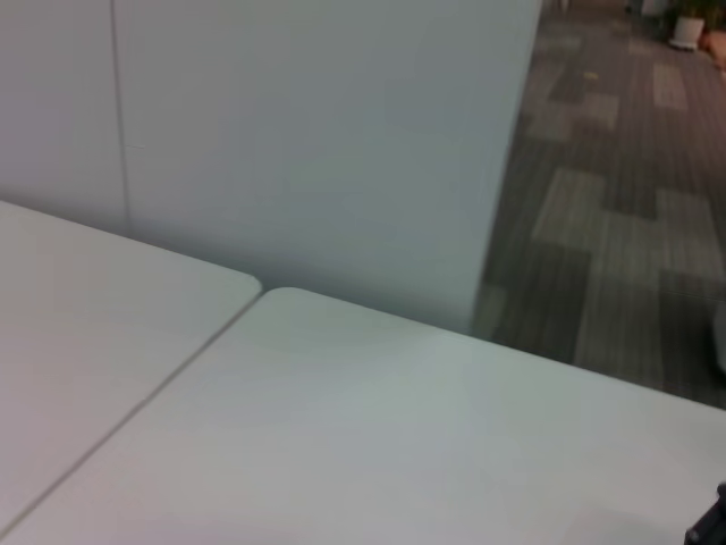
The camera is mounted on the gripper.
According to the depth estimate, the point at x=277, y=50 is 62 cm from the camera.
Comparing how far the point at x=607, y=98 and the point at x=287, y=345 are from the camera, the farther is the point at x=607, y=98.
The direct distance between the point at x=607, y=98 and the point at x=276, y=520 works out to 428 cm.
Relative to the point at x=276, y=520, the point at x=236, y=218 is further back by 27 cm.
